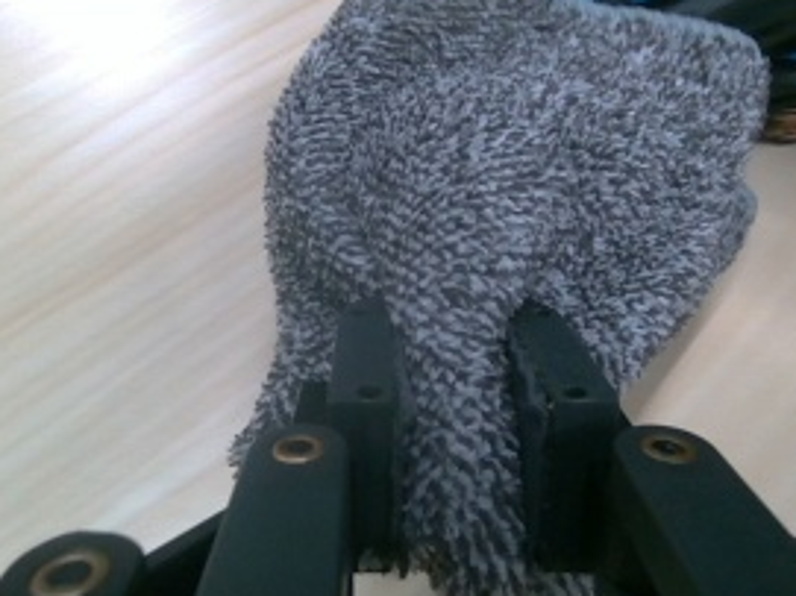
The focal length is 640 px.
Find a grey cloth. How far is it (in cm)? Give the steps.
Location: (512, 130)
Opposite edges: (269, 192), (655, 349)
Span in pixels = sqrt((655 - 269)**2 + (349 - 192)**2) = 417 px
Physical span ~ 7.1 cm
Depth = focal length * physical span / span in pixels = 640 * 7.1 / 417 = 10.9 cm
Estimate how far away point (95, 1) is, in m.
0.223
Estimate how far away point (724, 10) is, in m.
0.177
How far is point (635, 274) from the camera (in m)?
0.106
